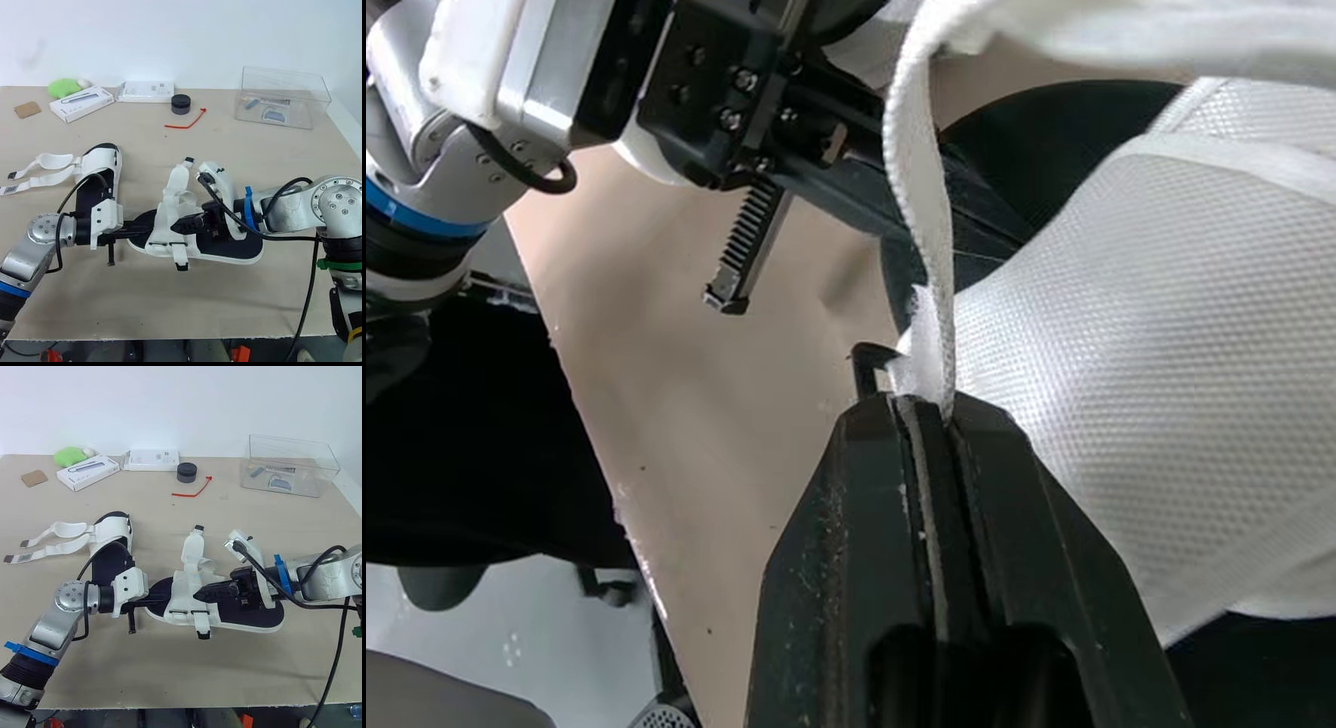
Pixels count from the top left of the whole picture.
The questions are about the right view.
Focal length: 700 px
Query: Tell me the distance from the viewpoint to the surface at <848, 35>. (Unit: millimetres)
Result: It's 213 millimetres away.
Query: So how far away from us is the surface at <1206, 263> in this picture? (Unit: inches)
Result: Estimated at 5.0 inches.
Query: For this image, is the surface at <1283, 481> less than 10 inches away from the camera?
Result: yes
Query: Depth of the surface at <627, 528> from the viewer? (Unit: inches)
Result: The camera is 10.9 inches from the surface at <627, 528>.
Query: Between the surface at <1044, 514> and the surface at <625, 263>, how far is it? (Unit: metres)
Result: It comes to 0.287 metres.
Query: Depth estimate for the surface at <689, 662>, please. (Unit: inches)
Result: Roughly 9.4 inches.
